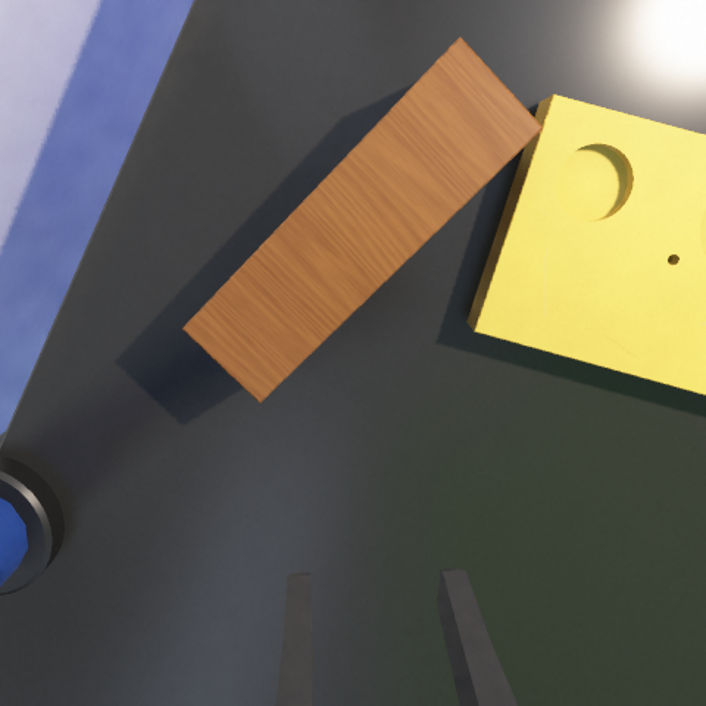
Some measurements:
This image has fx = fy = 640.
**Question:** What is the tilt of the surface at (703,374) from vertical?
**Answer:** 90 degrees

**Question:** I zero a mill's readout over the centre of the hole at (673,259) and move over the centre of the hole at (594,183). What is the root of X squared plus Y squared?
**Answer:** 5.6 cm

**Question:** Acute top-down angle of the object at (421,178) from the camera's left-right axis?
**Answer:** 45 degrees

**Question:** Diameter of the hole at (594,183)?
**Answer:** 3.7 cm

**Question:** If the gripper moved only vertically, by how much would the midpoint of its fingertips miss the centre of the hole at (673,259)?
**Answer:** 15.3 cm

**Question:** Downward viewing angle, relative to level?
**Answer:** 76 degrees

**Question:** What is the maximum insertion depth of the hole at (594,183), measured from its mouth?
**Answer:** 0.8 cm

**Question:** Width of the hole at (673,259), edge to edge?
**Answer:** 0.6 cm

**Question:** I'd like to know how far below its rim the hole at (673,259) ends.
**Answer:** 0.7 cm

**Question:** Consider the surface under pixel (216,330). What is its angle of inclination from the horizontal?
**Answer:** 0 degrees

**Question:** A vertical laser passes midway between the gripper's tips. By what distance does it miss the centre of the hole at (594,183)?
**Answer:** 12.8 cm

